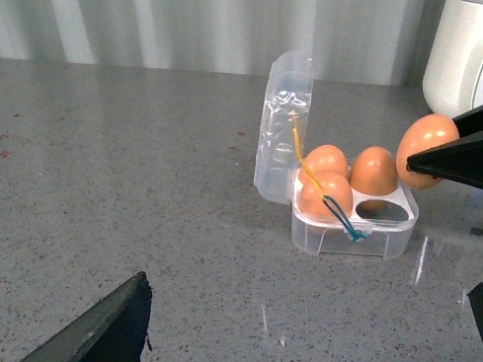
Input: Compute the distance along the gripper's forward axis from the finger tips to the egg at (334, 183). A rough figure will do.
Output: about 7in
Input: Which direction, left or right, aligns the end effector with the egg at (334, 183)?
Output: right
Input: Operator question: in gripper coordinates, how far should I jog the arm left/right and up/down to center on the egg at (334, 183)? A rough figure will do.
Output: right: 1in and down: 3in
